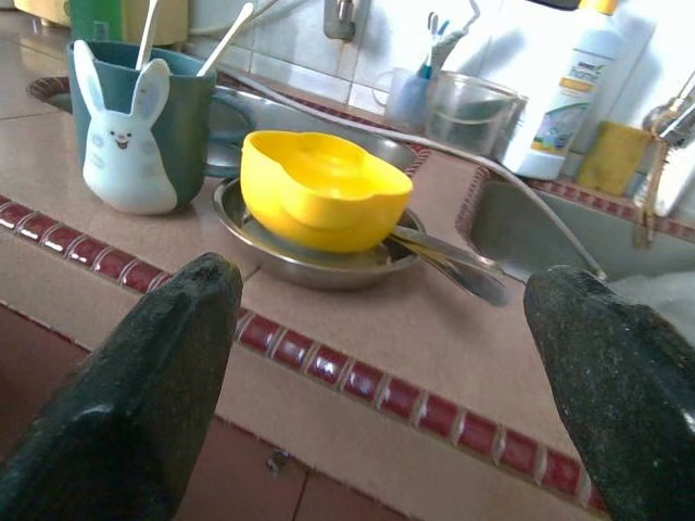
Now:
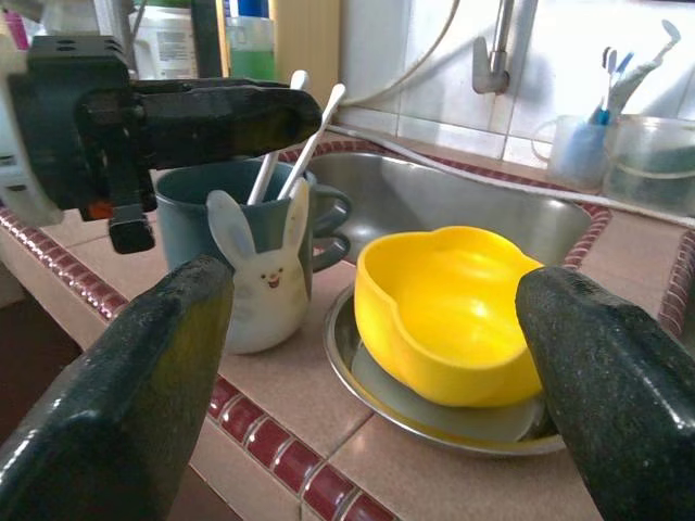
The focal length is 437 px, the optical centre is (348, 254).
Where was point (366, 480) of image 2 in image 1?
[257, 306]
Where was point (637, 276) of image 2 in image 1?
[446, 192]
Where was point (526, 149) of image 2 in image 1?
[367, 95]
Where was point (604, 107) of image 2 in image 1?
[428, 64]
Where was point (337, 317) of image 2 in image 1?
[221, 197]
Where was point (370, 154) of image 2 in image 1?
[224, 87]
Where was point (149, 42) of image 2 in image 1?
out of view
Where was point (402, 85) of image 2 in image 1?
[256, 20]
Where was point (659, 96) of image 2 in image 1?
[466, 59]
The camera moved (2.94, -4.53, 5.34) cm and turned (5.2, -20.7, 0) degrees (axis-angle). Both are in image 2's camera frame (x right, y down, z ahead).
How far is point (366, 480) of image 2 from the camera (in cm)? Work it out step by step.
In image 1: (257, 306)
Lens distortion: small
With the camera's turn undone = (257, 306) rotated by (-5.2, 20.7, 0) degrees = (417, 347)
Shift in y = 347 - 480 = -133 px
Pixels from centre = 347 - 254 = 93 px
Depth = (focal length · move down - pixels from centre · move ahead) / shift = (437 · (-4.53) - 93 · 5.34) / (-133) = (-1979.61 - 496.62) / (-133) = -2476.23 / (-133) = 18.6 cm
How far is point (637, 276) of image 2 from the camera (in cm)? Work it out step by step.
In image 1: (446, 192)
Lens distortion: small
With the camera's turn undone = (446, 192) rotated by (-5.2, 20.7, 0) degrees = (634, 226)
Shift in y = 226 - 276 = -50 px
Pixels from centre = 226 - 254 = -28 px
Depth = (focal length · move down - pixels from centre · move ahead) / shift = (437 · (-4.53) - (-28) · 5.34) / (-50) = (-1979.61 - (-149.52)) / (-50) = -1830.09 / (-50) = 36.6 cm
